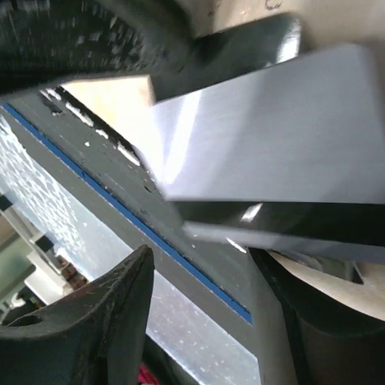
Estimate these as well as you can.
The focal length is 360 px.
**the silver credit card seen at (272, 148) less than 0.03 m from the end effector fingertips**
No.

